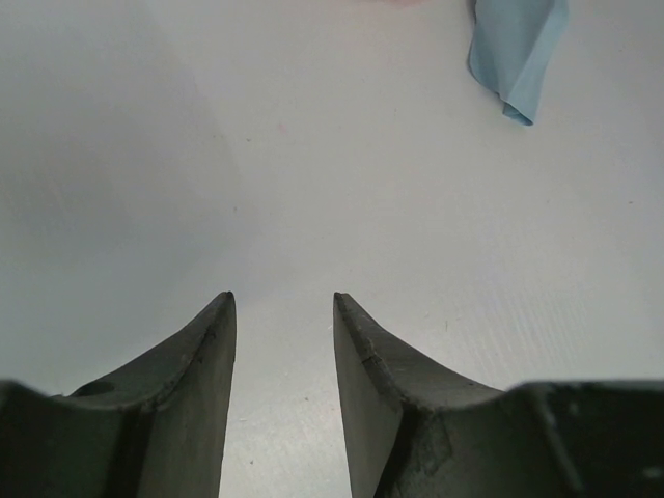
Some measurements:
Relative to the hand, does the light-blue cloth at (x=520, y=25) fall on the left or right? Right!
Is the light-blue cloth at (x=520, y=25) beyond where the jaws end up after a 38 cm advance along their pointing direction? no
